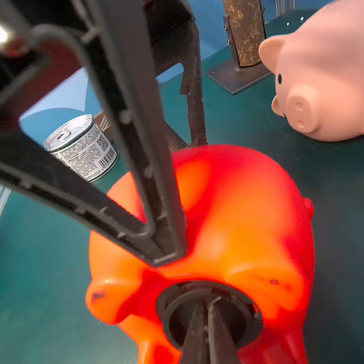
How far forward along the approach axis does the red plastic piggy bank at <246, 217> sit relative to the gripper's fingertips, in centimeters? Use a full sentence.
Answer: The along-axis distance from the fingertips to the red plastic piggy bank at <246, 217> works out to 0.6 cm.
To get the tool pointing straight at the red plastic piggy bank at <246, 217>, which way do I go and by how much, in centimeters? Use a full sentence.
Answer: The planar move that aligns the end effector with the red plastic piggy bank at <246, 217> is 1.5 cm right and 4.3 cm up.
